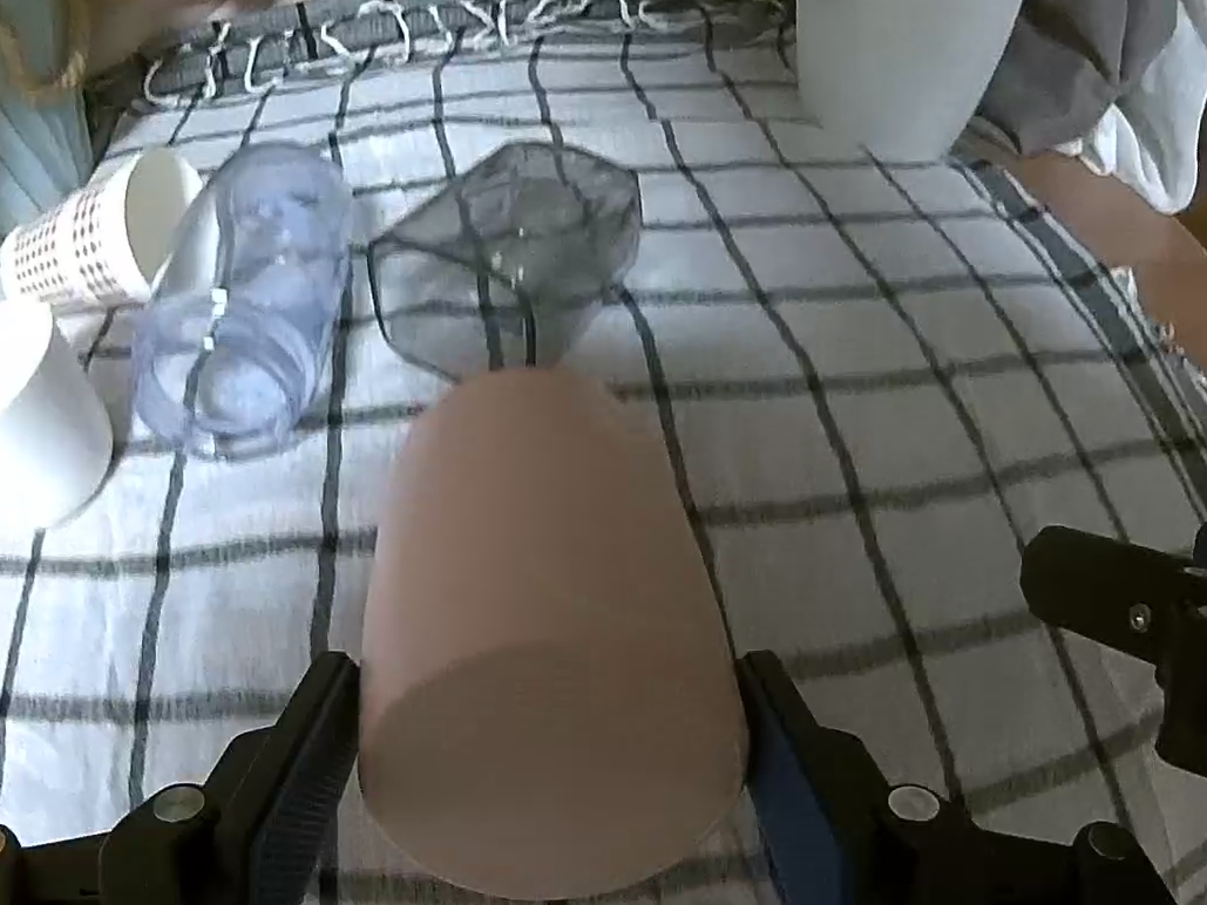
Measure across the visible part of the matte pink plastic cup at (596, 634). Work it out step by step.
Actual size ≈ 5.8 cm
Edge pixels: (364, 634), (726, 634)
Apparent size = 726 - 364 = 362 px
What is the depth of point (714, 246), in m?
0.299
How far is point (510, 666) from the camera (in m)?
0.099
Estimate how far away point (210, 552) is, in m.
0.215
